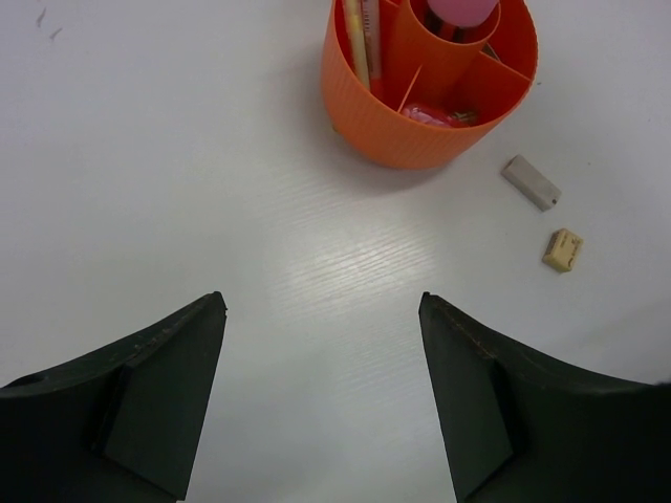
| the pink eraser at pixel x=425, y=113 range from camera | 30 centimeters |
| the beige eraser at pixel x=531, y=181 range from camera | 37 centimeters |
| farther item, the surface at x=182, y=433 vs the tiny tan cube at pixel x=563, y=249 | The tiny tan cube at pixel x=563, y=249 |
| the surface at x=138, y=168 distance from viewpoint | 32 centimeters |
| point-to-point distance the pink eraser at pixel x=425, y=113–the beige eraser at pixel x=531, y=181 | 14 centimeters |
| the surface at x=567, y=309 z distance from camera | 36 centimeters |
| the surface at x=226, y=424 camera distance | 29 centimeters |
